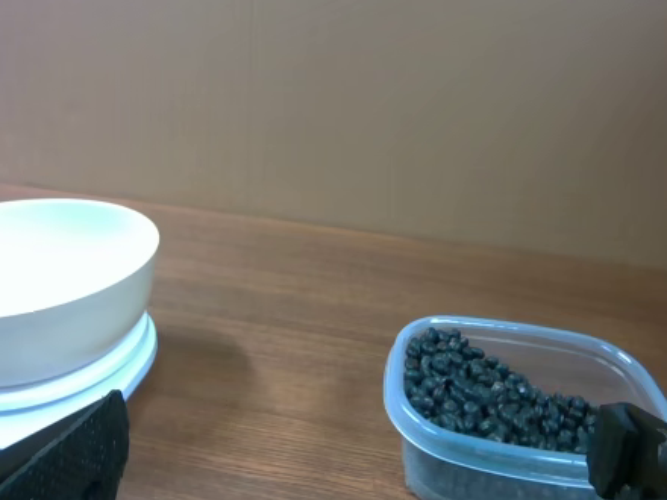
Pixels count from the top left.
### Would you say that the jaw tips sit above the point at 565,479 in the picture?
yes

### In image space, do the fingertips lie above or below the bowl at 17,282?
below

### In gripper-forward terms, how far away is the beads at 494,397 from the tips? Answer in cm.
15.4

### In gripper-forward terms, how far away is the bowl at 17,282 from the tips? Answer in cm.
24.6

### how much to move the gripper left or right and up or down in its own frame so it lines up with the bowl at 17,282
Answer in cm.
26.4 to the left / 10.6 down

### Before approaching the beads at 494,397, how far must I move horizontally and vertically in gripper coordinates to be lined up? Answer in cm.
7.4 to the right / 13.0 down

